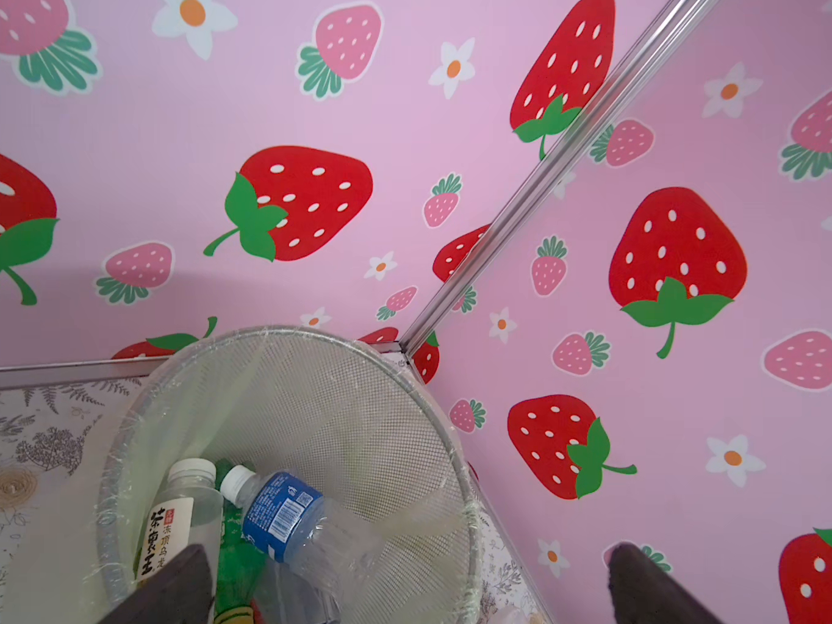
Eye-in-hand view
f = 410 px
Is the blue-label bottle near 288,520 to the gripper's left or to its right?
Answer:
Going by the photo, left.
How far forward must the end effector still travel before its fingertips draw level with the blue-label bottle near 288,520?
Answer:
About 15.9 cm.
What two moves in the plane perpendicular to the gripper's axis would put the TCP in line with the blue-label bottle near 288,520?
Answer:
Shift 9.9 cm left and 18.0 cm down.
